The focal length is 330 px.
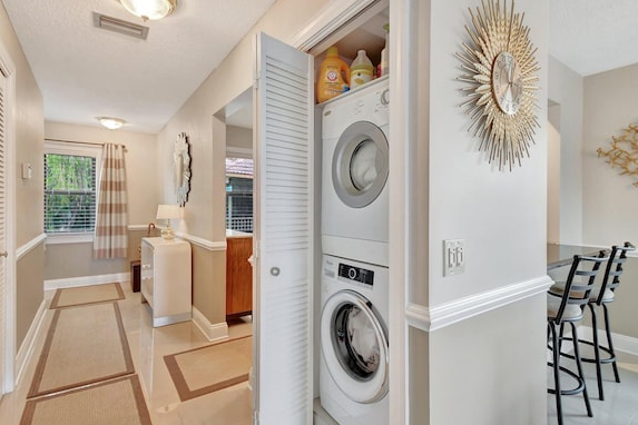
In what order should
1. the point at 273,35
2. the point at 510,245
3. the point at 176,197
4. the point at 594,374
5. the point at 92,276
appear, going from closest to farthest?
the point at 510,245 → the point at 273,35 → the point at 594,374 → the point at 176,197 → the point at 92,276

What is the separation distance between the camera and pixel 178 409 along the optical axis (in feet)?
6.51

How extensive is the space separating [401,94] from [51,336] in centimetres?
379

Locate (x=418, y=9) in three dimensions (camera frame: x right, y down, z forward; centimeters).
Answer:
(34, -69, 110)

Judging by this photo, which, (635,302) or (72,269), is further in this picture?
(72,269)

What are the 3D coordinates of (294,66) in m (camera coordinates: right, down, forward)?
(-0.12, -0.73, 1.63)

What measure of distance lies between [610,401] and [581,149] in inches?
83.4

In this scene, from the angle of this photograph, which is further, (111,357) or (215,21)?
(111,357)

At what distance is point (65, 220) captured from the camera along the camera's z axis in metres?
4.95

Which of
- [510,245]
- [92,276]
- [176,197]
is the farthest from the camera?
[92,276]

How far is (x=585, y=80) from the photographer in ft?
9.94

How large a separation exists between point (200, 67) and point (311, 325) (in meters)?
2.45

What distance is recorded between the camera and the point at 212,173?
9.96ft

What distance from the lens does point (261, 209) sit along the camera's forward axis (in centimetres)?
147

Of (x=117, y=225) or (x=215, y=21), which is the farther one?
(x=117, y=225)

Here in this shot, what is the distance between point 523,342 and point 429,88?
1.22 meters

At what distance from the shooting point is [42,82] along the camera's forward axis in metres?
3.31

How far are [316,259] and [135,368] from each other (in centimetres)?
182

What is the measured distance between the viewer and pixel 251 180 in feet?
17.1

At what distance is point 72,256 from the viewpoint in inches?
195

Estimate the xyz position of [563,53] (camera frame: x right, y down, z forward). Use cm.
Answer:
(199, -129, 263)

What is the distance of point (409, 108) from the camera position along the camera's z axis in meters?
1.11

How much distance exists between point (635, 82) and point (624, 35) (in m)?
0.66
